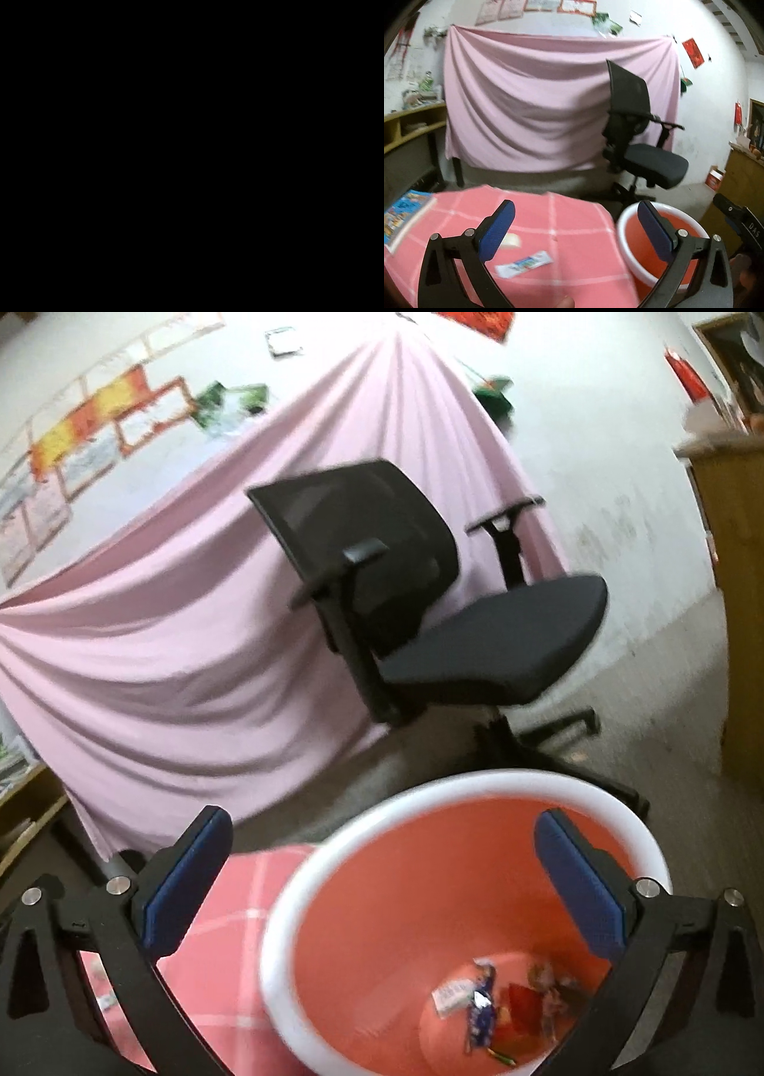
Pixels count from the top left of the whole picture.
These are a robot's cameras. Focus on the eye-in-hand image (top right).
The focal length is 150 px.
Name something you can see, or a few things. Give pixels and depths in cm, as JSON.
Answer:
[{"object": "white wrapper", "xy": [524, 261], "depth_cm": 16.2}]

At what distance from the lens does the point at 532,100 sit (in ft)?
2.66

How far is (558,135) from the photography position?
0.95 metres

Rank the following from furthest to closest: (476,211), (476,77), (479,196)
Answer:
(476,77)
(479,196)
(476,211)

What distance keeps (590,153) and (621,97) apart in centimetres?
45.3

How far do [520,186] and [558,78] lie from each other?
84.9cm

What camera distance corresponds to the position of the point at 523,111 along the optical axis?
0.83 metres

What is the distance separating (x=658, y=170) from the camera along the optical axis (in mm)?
521

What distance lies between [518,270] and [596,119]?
93.6 cm

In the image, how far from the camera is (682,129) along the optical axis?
75.3cm

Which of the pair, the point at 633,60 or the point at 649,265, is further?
the point at 633,60

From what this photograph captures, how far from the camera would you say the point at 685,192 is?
131.6 centimetres

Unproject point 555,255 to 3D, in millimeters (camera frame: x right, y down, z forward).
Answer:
(-30, 145, 187)

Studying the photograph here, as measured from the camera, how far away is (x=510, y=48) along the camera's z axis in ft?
2.16

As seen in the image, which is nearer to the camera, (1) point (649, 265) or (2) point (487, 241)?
(2) point (487, 241)

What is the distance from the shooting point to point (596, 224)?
0.856 feet

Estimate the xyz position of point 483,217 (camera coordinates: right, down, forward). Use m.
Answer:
(-0.170, 0.107, 0.219)

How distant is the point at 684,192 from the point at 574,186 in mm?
1286
